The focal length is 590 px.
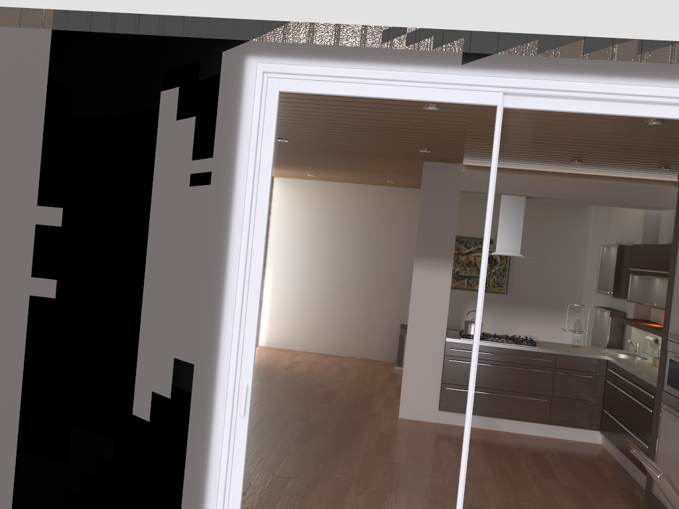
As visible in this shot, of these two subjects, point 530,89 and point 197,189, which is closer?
point 530,89

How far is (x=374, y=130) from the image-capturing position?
470 cm

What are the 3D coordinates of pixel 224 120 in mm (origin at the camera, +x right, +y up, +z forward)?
(-550, 642, 2814)

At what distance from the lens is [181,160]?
2843 mm

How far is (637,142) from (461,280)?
4.87 metres

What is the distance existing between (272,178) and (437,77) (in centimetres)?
679

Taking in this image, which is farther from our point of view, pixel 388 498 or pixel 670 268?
pixel 670 268

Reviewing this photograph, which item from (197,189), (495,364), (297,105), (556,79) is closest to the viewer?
(556,79)

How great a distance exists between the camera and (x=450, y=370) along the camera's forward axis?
6.02m

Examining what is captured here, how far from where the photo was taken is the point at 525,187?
19.7 feet

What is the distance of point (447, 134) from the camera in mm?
4606

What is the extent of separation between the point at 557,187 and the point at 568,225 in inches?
121

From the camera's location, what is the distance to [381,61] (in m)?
2.72

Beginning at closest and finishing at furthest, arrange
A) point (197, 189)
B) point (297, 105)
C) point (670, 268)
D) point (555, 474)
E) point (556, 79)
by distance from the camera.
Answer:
1. point (556, 79)
2. point (197, 189)
3. point (297, 105)
4. point (670, 268)
5. point (555, 474)

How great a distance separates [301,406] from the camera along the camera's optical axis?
20.5 ft

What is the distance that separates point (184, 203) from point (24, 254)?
873mm

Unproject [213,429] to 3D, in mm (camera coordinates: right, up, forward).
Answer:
(-606, -846, 2838)

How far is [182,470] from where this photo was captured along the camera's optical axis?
286 cm

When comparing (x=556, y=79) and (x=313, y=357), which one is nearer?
(x=556, y=79)

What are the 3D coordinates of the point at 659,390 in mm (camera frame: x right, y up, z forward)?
(2461, -1043, 4523)

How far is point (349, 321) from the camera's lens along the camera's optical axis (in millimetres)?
9189

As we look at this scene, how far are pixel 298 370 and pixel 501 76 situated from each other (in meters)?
5.94

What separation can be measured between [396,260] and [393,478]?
4.85m
